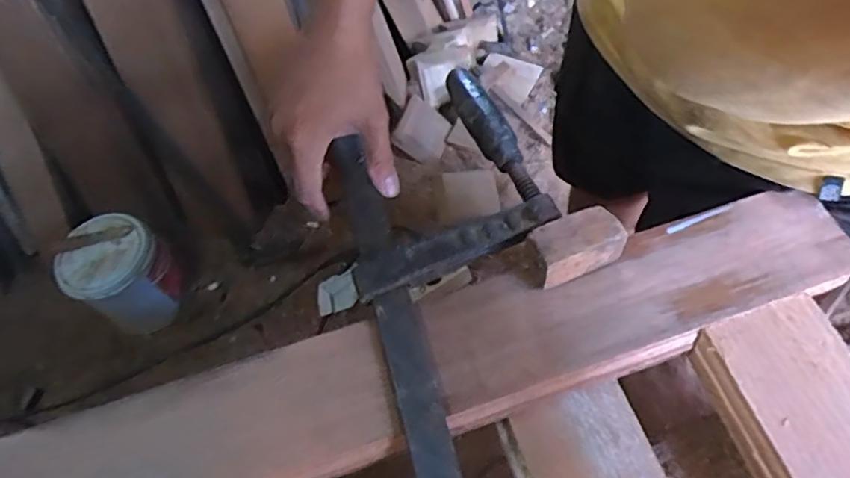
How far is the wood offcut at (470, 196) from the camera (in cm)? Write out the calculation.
Edge pixels: (439, 206), (500, 206)
Real size ≈ 14.6 cm
Size in pixels = 500 - 439 = 61 px
Focal length ≈ 570 px
Distance = focal length × real size / size in pixels = 570 × 14.6 / 61 = 136.4 cm
